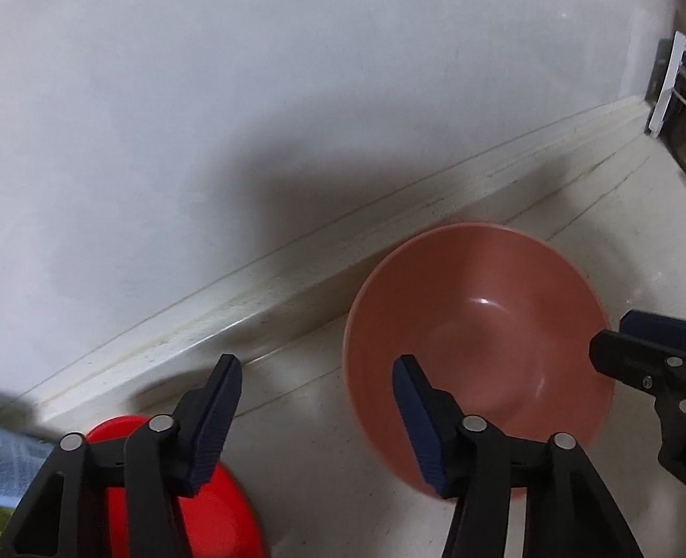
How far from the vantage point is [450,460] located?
6.8 cm

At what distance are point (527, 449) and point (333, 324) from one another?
0.440ft

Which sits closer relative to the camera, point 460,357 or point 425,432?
point 425,432

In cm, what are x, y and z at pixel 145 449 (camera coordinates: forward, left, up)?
(6.1, 4.8, -4.2)

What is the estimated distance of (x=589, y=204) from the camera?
205mm

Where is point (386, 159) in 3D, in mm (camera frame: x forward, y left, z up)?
(134, -20, 51)

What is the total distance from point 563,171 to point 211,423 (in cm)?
26.2

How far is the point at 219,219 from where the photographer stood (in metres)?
0.117

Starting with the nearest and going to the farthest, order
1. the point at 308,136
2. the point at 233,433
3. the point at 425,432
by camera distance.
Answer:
the point at 425,432, the point at 308,136, the point at 233,433

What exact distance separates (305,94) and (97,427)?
167mm

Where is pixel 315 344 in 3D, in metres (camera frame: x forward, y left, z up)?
(0.184, 0.016, -0.038)

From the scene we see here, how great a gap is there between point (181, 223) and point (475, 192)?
15.0 cm

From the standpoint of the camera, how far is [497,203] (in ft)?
0.591

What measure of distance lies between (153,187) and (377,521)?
6.92 inches

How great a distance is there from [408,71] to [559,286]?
11.6 cm

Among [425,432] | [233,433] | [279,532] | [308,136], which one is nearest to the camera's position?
[425,432]

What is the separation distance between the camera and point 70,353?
0.409 ft

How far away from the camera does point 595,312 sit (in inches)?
4.49

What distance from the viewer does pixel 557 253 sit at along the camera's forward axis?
0.423ft

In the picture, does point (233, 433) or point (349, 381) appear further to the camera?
point (233, 433)

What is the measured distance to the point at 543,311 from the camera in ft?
0.455

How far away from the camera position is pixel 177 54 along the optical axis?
0.215 ft

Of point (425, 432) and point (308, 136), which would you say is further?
point (308, 136)
